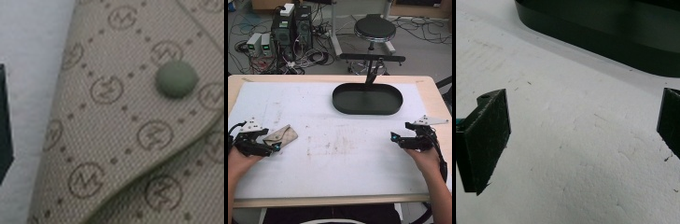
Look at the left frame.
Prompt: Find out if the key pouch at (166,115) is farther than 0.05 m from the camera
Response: Yep

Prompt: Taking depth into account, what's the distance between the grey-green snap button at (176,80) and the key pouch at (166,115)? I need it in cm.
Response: Approximately 0.9 cm

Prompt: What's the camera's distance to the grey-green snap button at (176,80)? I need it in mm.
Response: Approximately 101 mm

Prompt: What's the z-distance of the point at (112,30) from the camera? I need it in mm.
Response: Approximately 116 mm

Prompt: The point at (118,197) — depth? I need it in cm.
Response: Approximately 9.6 cm

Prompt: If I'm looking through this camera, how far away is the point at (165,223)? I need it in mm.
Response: Approximately 93 mm

